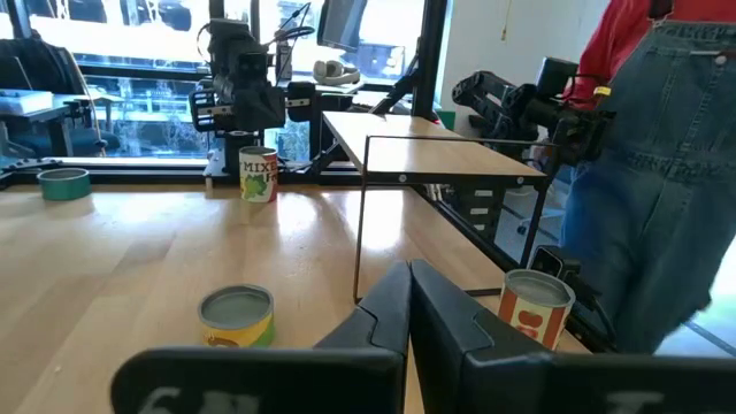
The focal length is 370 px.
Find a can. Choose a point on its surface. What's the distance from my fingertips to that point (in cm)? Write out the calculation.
Where the fingertips would meet: at (405, 276), depth ≈ 11.0 cm
Can: at (259, 174), depth ≈ 62.7 cm
Forward = object depth − fingertip depth = 62.7 − 11.0 = 51.7 cm
Right of the fingertips ≈ -19.9 cm
Down from the fingertips ≈ -8.2 cm
Distance = √(forward² + right² + down²) = √(51.7² + (-19.9)² + (-8.2)²) = 56.0 cm
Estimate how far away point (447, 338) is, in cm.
6.7
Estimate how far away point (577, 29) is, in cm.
264.5
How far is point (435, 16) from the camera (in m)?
0.69
